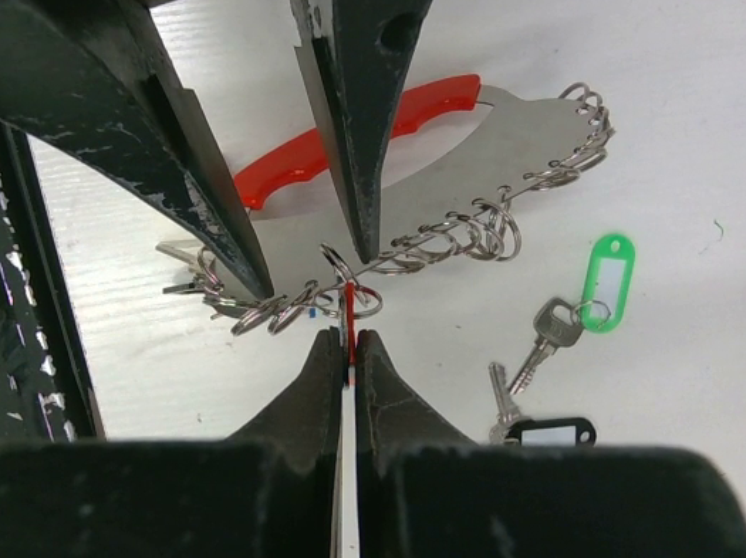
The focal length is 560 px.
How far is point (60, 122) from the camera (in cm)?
8.1
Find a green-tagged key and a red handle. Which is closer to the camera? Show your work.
Green-tagged key: at (610, 269), depth ≈ 26.5 cm
Red handle: at (297, 159), depth ≈ 22.3 cm
Comparison: 22.3 < 26.5
Answer: red handle
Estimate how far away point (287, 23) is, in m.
0.225
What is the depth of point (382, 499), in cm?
4.3
